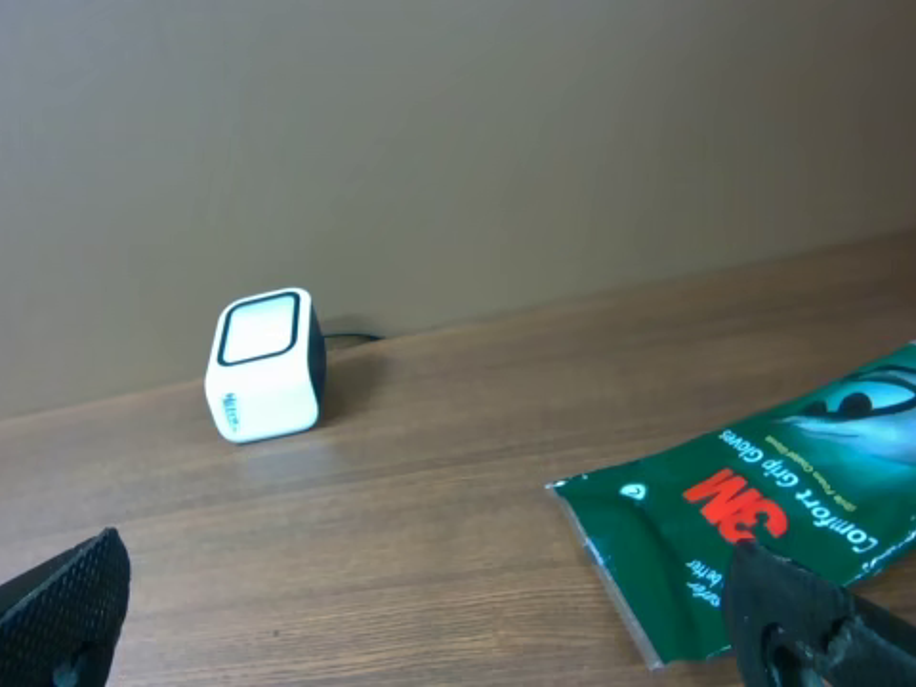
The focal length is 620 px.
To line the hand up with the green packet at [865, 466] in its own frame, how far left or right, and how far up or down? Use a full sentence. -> In the end effector's frame, pointing the fingers straight at the green packet at [865, 466] calls for a shift of 21.5 centimeters right and 11.0 centimeters down.
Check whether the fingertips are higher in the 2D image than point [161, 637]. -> Yes.
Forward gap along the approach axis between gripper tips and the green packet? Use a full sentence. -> Depth-wise, along the approach, the green packet lies in front of the fingers by 17.8 centimeters.
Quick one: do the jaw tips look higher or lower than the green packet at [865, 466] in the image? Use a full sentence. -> The jaw tips are lower in the image.
